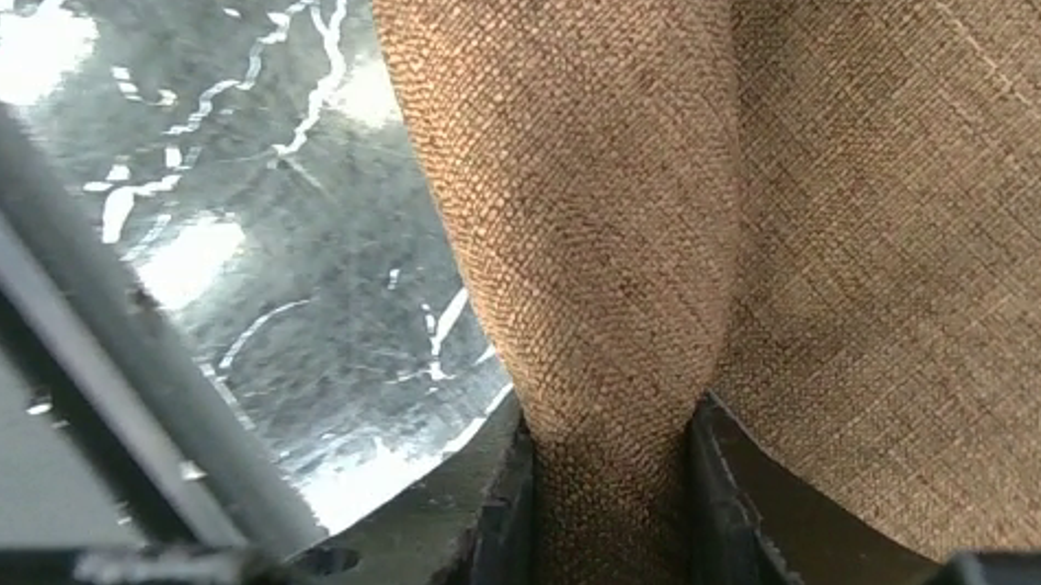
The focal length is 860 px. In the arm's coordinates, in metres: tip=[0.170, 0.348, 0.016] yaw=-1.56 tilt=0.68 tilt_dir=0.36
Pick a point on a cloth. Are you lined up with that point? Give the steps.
Cloth: pixel (776, 134)
Where the gripper would land, going straight down: (624, 393)
Gap right in the image ≈ 0.026 m
Gap up in the image ≈ 0.047 m
Image right, in the arm's axes = (cos(yaw), sin(yaw)) = (cos(-1.56), sin(-1.56)) = (0.011, -1.000)
Image up, in the arm's axes = (-sin(yaw), cos(yaw)) = (1.000, 0.011)
Move = gap right × image right + gap up × image up = 0.026 × (0.011, -1.000) + 0.047 × (1.000, 0.011) = (0.047, -0.025) m
Goal = tip + move = (0.170, 0.348) + (0.047, -0.025) = (0.217, 0.323) m
Length of the move = √(0.047² + (-0.025)²) = 0.053 m
Lined up (within 0.02 m)? 0.053 ≥ 0.02, so no
